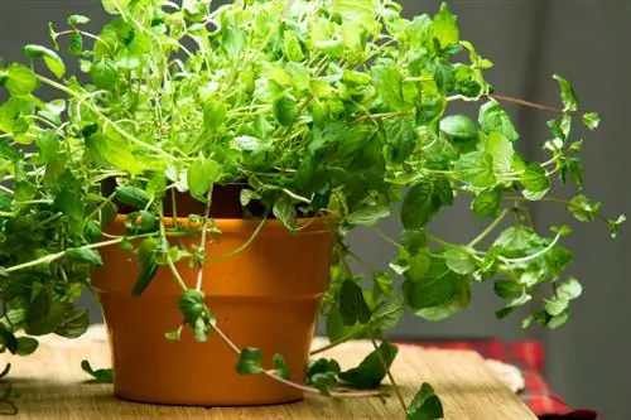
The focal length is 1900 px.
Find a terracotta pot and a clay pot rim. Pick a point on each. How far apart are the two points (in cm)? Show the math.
Terracotta pot: at (239, 304), depth ≈ 117.1 cm
Clay pot rim: at (254, 225), depth ≈ 115.7 cm
Gap in the image plane ≈ 5.0 cm
Depth gap = 117.1 - 115.7 = 1.4 cm
Total distance = √(gap in the image plane² + depth gap²) = √(5.0² + 1.4²) = 5.2 cm
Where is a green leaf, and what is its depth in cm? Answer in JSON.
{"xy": [437, 291], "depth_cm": 116.5}
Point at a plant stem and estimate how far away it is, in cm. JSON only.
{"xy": [290, 382], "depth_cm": 103.1}
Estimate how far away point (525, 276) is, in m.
1.208
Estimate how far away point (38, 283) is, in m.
1.181
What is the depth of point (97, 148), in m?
1.082
